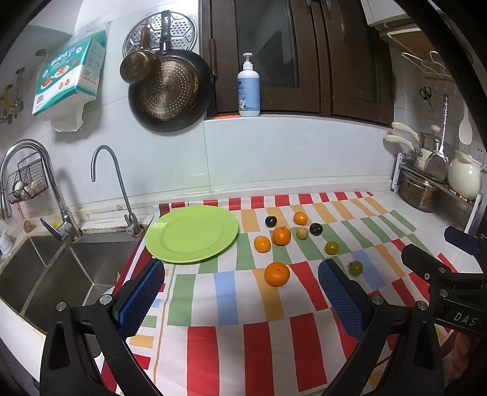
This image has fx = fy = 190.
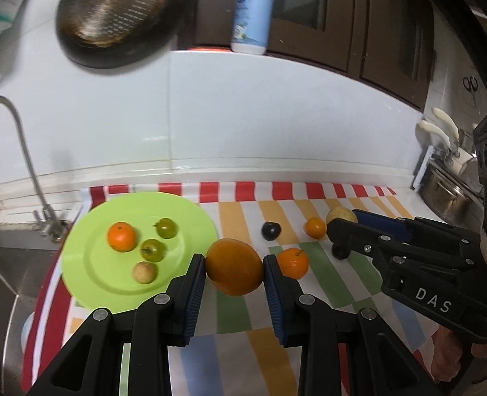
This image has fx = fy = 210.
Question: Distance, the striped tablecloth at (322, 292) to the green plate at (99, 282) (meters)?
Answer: 0.272 metres

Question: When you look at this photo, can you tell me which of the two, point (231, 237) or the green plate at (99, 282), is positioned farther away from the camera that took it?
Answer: point (231, 237)

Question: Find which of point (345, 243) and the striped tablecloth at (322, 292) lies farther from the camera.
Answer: the striped tablecloth at (322, 292)

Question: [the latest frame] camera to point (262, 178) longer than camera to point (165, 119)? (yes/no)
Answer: yes

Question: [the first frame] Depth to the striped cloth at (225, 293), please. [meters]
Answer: 0.281 metres

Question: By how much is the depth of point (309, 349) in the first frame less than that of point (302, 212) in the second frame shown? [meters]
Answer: 0.184 metres

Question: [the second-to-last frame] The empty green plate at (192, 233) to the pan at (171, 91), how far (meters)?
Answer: 0.341 metres

